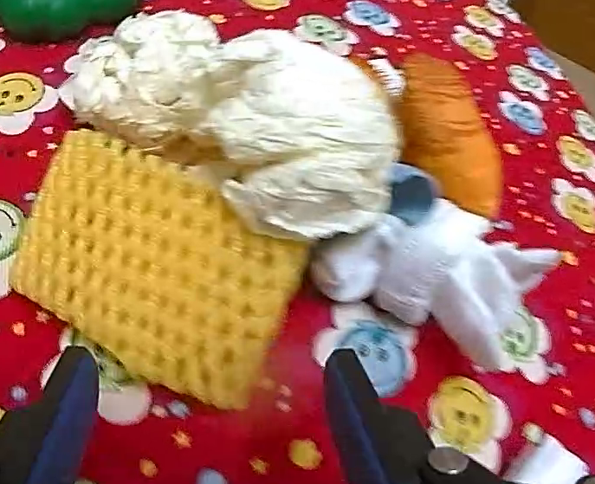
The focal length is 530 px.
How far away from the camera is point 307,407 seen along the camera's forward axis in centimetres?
16.3

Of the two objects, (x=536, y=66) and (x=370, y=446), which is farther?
(x=536, y=66)

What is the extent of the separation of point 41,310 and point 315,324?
0.091 m

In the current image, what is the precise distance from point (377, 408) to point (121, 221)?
87mm

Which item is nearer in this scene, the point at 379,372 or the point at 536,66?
the point at 379,372

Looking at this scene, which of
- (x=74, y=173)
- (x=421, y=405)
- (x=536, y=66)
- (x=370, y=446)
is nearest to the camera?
(x=370, y=446)

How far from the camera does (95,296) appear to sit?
0.144 meters

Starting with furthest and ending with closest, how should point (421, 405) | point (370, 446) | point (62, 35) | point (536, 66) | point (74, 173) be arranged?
point (536, 66)
point (62, 35)
point (421, 405)
point (74, 173)
point (370, 446)

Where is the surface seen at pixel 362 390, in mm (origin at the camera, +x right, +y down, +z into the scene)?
(14, 30, 105)

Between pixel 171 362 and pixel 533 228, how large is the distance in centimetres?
19.2

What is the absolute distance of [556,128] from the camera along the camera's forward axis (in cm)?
31.8

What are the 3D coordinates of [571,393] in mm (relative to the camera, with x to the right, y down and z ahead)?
(119, 65, 201)

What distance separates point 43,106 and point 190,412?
139 mm

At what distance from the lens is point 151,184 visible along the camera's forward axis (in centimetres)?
14.4

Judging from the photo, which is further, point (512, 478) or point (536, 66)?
point (536, 66)

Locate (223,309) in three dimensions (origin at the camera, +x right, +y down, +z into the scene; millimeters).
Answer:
(-21, 19, 147)

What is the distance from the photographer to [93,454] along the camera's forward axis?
134mm

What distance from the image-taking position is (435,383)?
18.1cm

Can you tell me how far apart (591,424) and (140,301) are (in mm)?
189

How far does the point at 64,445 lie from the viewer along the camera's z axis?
0.285 ft

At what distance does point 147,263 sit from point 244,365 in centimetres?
4.0

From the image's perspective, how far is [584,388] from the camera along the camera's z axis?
0.205 metres

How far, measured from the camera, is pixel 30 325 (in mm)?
148
